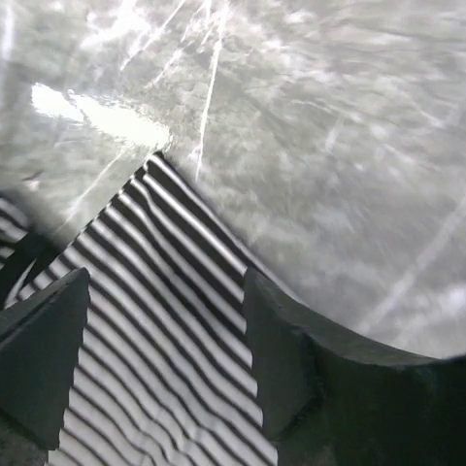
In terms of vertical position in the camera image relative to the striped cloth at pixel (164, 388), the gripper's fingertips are further up.
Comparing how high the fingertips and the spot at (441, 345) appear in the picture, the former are higher.
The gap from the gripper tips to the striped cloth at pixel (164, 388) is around 0.093 m.
